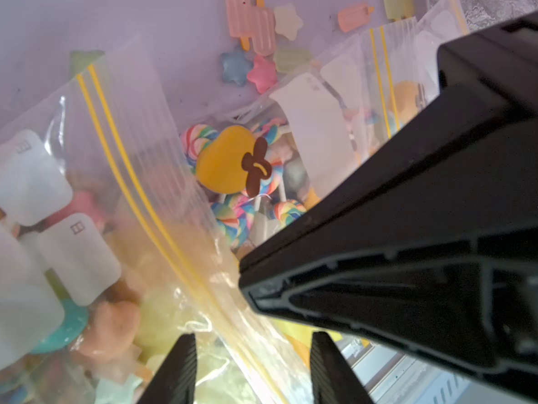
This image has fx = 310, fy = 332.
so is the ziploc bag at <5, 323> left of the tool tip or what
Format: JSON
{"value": true}
